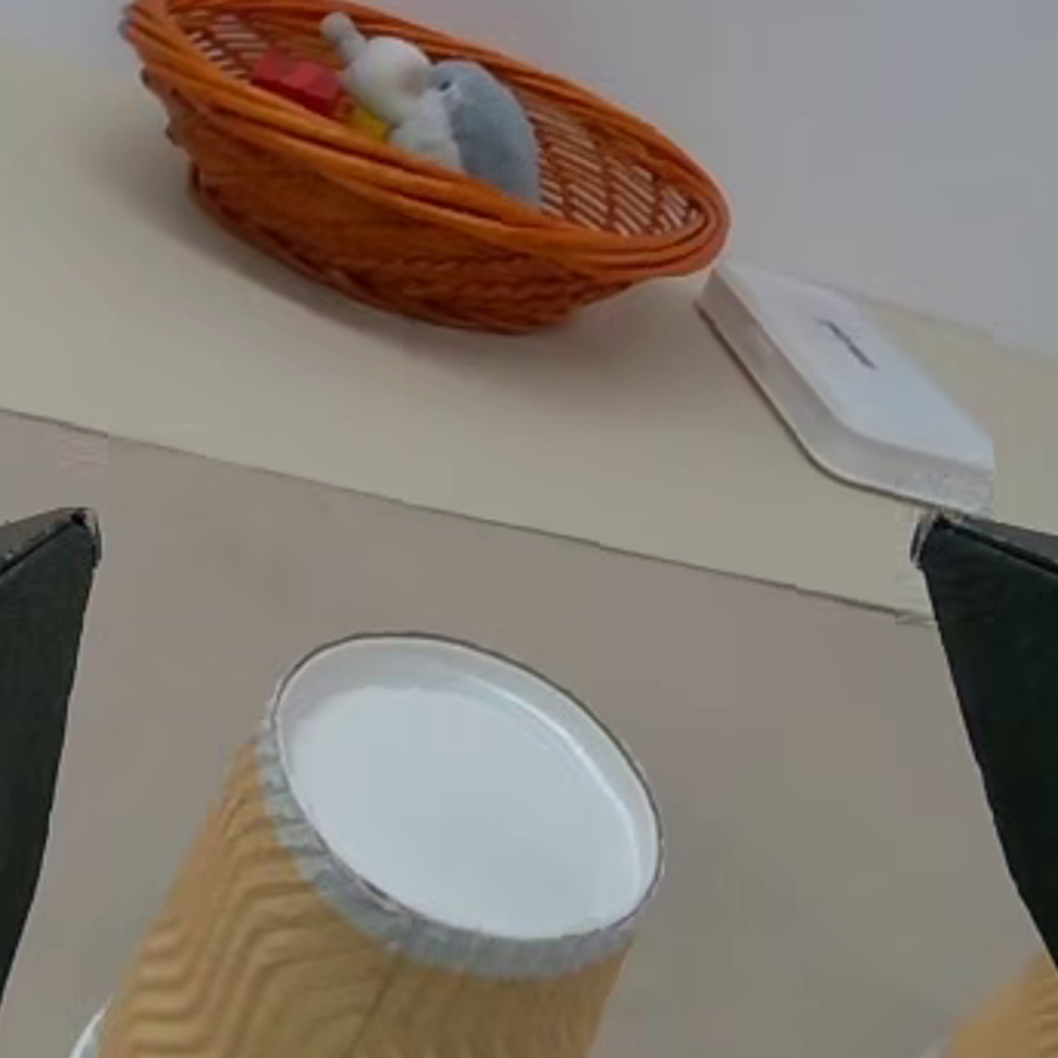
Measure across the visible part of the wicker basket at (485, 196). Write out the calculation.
Physical span ≈ 23.8 cm
Edges: (146, 78), (698, 270)
Apparent span = √((698 - 146)² + (270 - 78)²) = 584 px
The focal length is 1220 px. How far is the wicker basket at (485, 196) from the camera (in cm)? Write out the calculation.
Distance from the camera = focal length · physical span / apparent span = 1220 · 23.8 / 584 = 49.7 cm
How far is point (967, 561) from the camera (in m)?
0.09
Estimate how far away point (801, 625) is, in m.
0.40
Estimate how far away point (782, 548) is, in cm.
43.8
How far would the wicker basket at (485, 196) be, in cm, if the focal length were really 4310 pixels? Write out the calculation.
Distance from the camera = focal length · physical span / apparent span = 4310 · 23.8 / 584 = 175.6 cm
